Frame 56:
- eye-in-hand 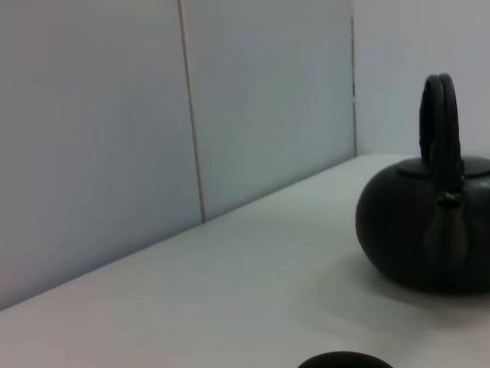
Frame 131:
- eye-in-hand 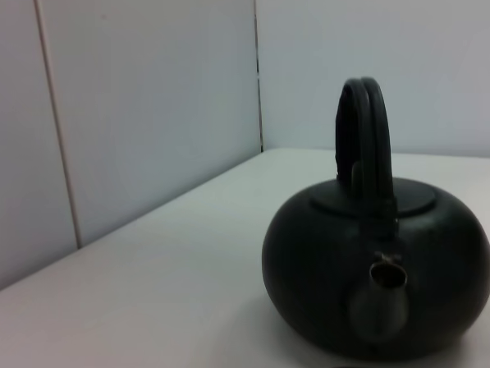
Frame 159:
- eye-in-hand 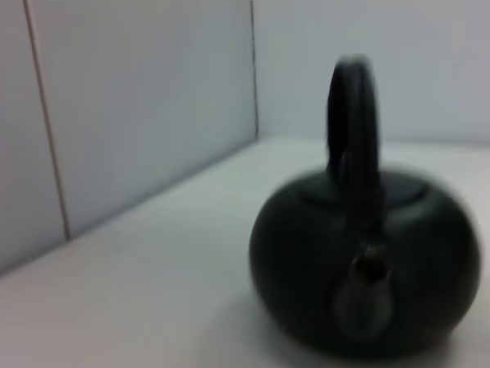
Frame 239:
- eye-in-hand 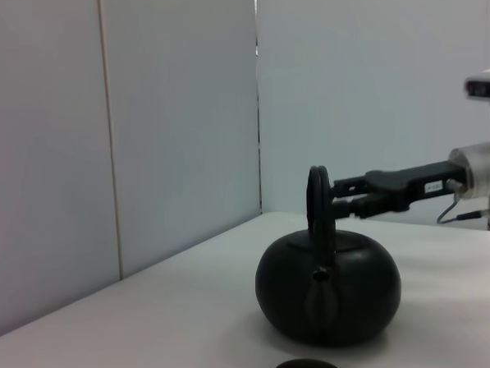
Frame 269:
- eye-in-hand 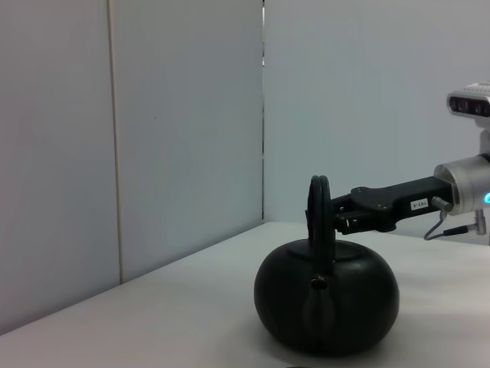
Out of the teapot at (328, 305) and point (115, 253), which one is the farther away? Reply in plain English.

Probably point (115, 253).

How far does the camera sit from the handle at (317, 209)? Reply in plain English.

About 433 millimeters.

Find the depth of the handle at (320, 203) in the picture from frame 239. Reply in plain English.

About 429 millimeters from the camera.

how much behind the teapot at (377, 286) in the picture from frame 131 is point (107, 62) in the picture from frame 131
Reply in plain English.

Just about 281 millimeters.

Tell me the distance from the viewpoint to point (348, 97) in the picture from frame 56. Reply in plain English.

843 millimeters or so.

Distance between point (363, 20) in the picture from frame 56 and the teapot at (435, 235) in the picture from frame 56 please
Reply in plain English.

Close to 598 millimeters.

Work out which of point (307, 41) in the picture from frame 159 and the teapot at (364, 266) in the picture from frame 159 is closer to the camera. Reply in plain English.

The teapot at (364, 266) in the picture from frame 159 is closer.

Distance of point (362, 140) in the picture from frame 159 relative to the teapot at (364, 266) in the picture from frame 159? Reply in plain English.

About 69 millimeters.

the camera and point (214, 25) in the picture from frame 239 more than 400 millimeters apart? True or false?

True

